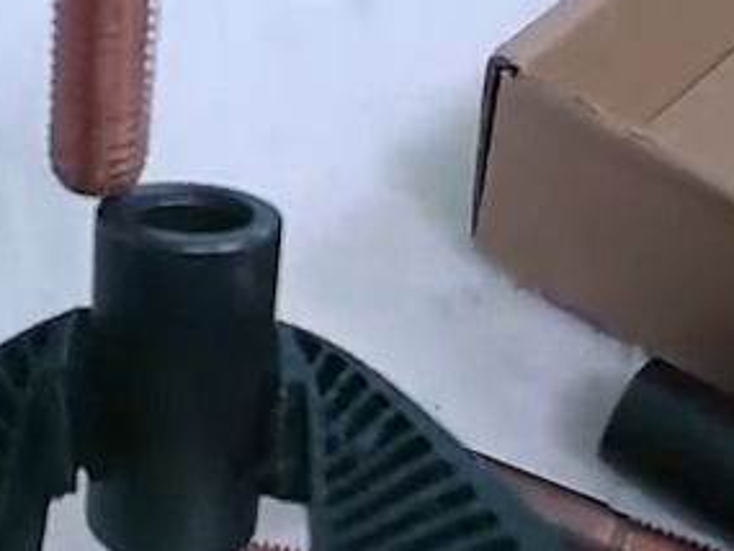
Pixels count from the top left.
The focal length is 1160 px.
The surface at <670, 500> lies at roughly 18.8 centimeters from the camera.
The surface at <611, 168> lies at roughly 18.6 centimeters from the camera.
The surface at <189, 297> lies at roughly 11.4 centimeters from the camera.
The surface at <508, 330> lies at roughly 21.7 centimeters from the camera.
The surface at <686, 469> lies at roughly 18.4 centimeters from the camera.
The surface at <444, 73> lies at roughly 27.1 centimeters from the camera.
